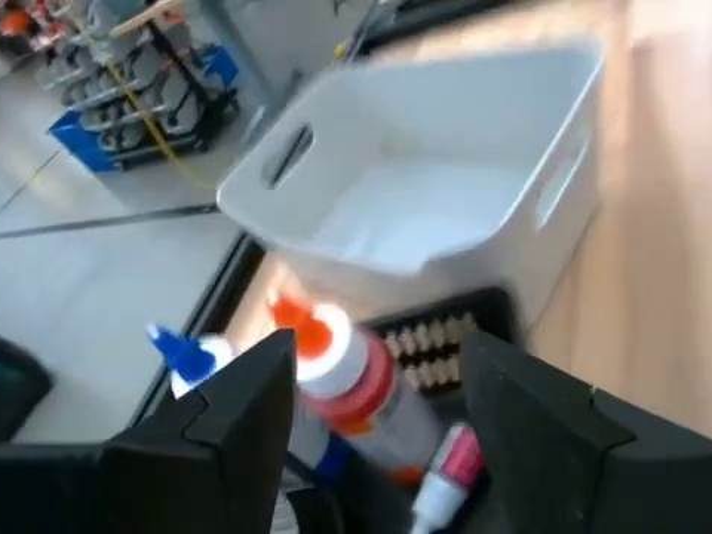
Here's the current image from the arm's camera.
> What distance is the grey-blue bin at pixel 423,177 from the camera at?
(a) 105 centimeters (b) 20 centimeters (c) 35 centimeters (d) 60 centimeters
c
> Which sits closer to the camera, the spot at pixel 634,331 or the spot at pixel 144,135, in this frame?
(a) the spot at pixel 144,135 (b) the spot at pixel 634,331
b
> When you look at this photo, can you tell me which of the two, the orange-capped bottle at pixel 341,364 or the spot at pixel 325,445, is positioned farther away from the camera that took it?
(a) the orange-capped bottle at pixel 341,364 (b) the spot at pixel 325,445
b
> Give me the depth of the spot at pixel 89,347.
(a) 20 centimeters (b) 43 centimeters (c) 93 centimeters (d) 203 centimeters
d
